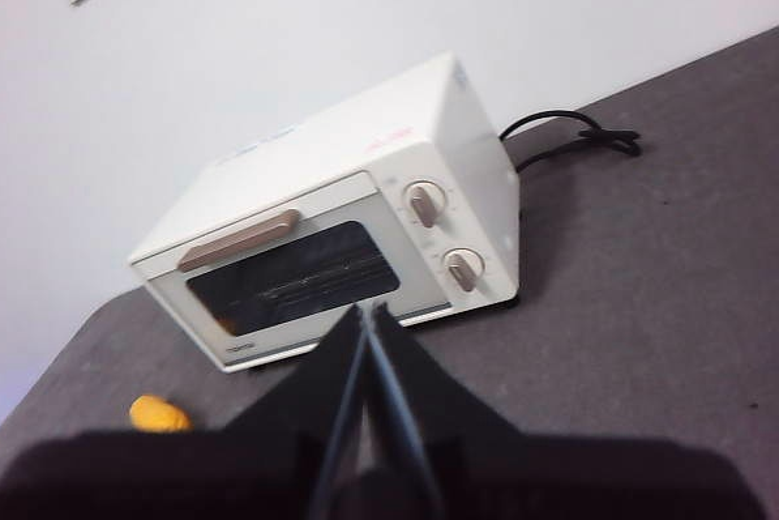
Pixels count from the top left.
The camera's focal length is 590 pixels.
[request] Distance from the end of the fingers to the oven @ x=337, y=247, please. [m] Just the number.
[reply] 0.423
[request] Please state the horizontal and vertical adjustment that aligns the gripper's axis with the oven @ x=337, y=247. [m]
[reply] 0.032 left, then 0.166 down
